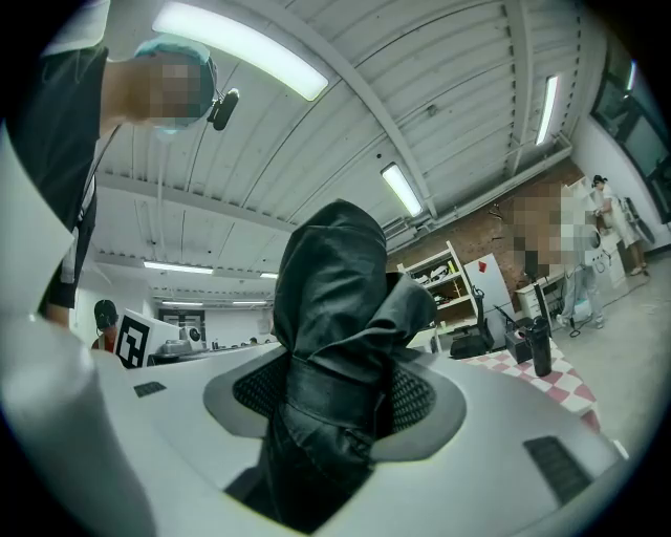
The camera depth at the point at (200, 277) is 350 centimetres.
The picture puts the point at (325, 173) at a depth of 185 centimetres.
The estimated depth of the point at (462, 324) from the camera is 219 centimetres.
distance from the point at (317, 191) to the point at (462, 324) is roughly 317 centimetres
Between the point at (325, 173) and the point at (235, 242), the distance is 206 centimetres.
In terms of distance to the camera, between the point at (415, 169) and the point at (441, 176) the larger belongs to the point at (441, 176).
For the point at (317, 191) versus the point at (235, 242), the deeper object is the point at (235, 242).
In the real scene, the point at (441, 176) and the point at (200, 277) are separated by 582 centimetres, point to point.
